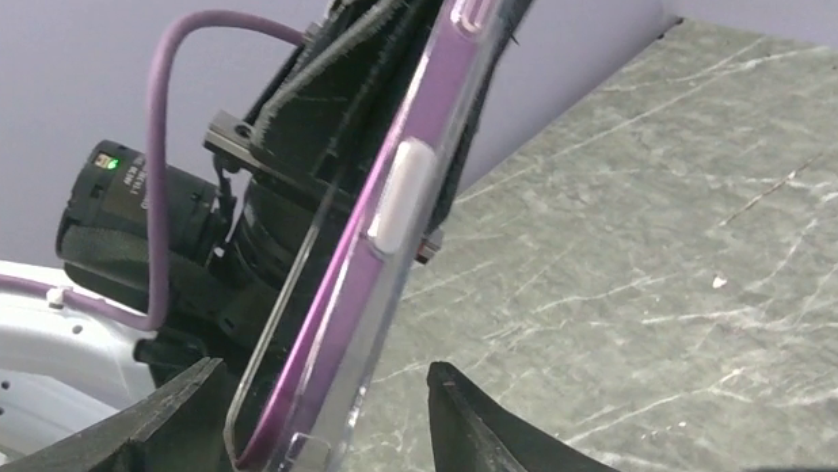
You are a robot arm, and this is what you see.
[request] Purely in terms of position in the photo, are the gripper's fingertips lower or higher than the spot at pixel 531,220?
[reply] lower
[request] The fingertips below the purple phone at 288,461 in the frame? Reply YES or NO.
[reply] NO
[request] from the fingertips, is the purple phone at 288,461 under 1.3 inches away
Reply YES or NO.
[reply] NO
